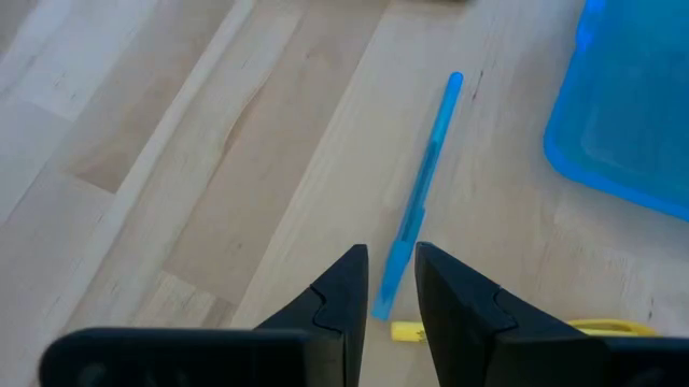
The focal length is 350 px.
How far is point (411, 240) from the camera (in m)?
0.191
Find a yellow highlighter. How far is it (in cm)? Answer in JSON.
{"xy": [407, 331], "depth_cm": 17.6}
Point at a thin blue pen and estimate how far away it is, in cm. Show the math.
Position in the image: (410, 227)
Edge pixels: (379, 317), (460, 73)
Apparent size = sqrt((460 - 379)**2 + (317 - 73)**2) = 257 px
Actual size ~ 15.3 cm
Depth = focal length * actual size / apparent size = 350 * 15.3 / 257 = 20.8 cm
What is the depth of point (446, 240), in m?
0.192
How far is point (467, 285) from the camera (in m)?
0.074
